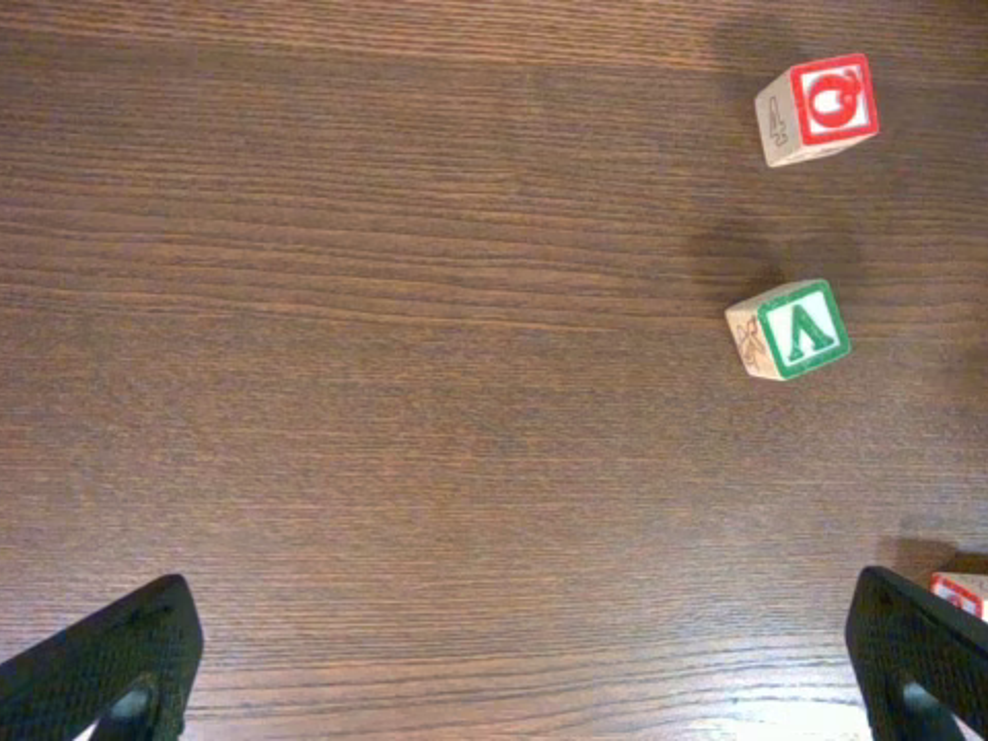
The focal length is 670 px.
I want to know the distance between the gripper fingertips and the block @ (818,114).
roughly 22.1 centimeters
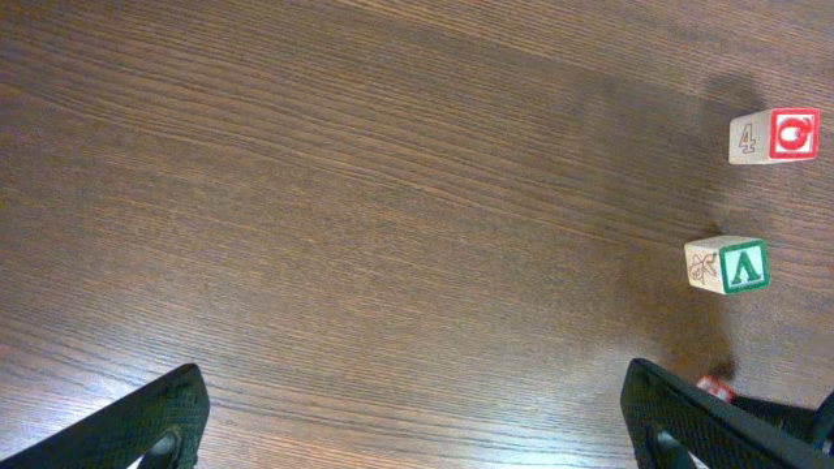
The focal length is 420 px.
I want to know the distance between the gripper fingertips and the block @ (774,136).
roughly 27.9 centimeters
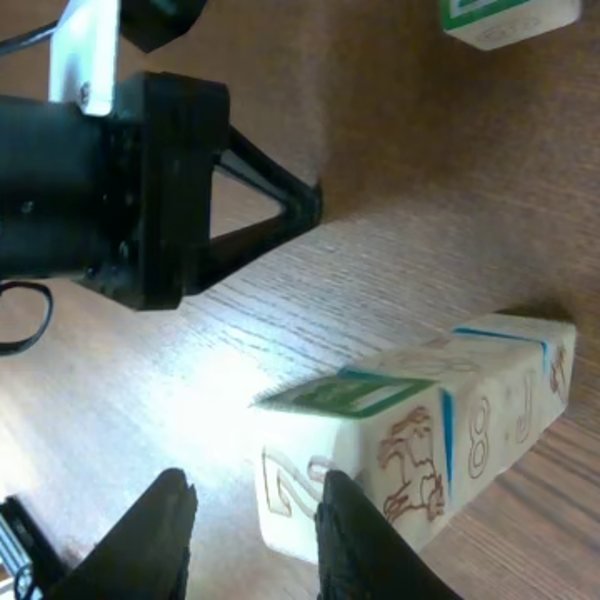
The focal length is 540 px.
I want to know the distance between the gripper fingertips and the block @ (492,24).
roughly 15.1 centimeters
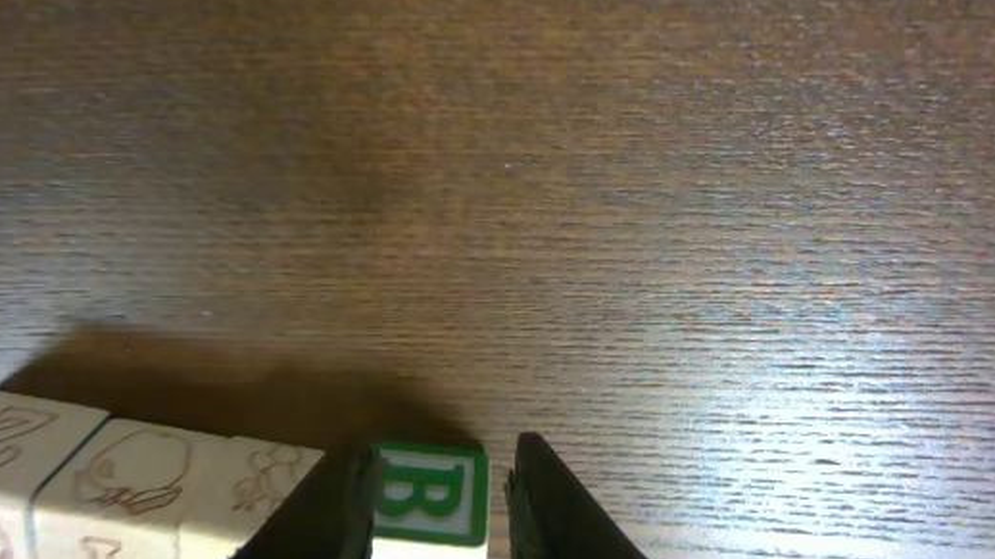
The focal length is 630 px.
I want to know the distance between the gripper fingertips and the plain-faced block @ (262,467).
roughly 6.1 centimeters
